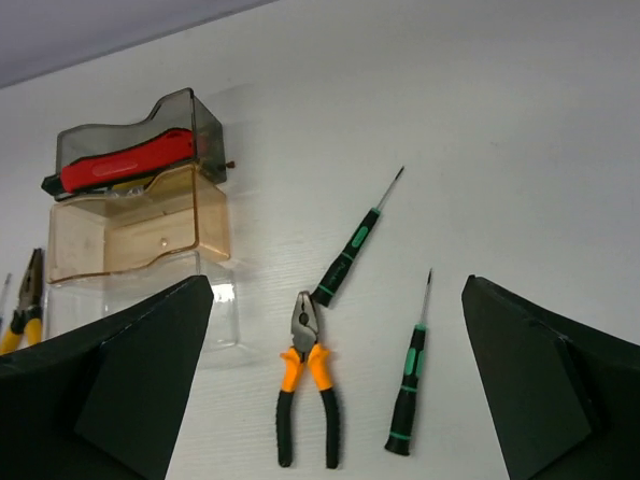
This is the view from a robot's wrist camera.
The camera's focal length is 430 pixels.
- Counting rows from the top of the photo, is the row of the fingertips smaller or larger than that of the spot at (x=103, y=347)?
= smaller
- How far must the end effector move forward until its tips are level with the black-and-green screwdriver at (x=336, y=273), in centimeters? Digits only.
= 12.7
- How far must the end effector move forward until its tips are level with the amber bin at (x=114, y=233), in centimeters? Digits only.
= 21.2
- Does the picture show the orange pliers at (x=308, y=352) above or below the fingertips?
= below
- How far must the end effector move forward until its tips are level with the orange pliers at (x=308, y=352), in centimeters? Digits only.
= 7.4
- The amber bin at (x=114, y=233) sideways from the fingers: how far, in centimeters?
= left: 24.1
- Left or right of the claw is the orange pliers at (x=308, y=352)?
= left
